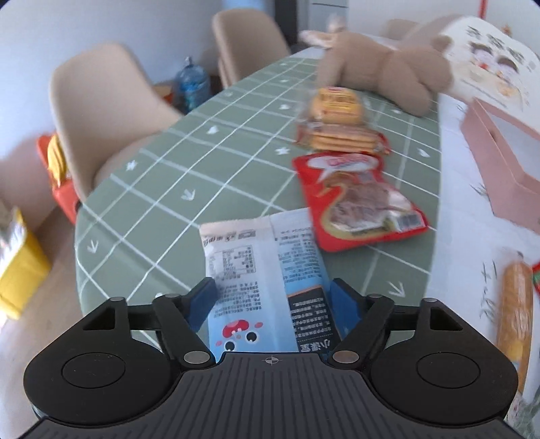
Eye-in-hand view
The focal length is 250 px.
Operator: How much larger is the depth of point x=228, y=59 than that of the blue snack pack at x=270, y=287?
Robot: ~0.553 metres
Operator: farther from camera: point x=189, y=278 than point x=312, y=421?
Robot: Yep
Operator: In this picture, how far from the camera is point x=64, y=224?
Robot: ~1.264 metres
Operator: Figure out whether point x=396, y=214 or point x=380, y=40 is nearer the camera.
Robot: Point x=396, y=214
